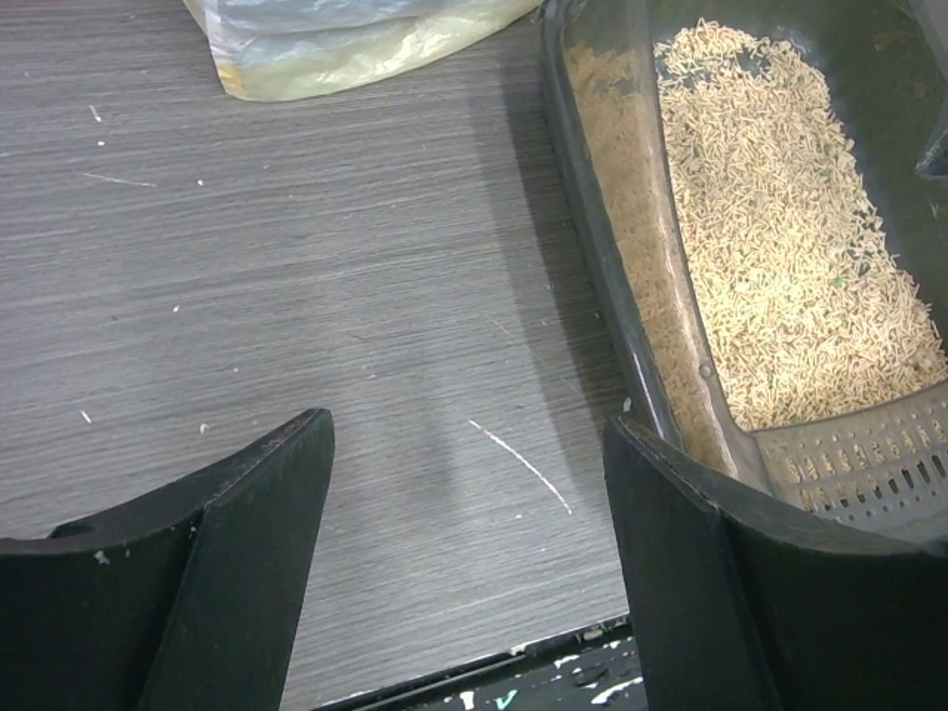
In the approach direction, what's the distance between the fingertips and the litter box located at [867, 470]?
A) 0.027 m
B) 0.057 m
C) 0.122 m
B

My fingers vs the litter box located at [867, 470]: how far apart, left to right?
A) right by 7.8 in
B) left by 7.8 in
A

